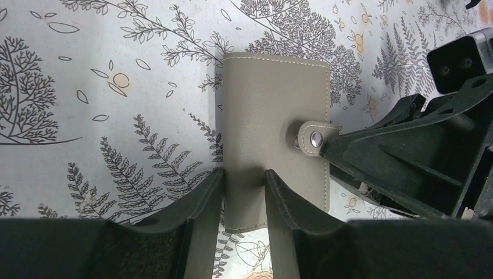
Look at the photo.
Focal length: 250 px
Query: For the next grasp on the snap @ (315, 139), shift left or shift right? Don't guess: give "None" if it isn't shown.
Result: Right.
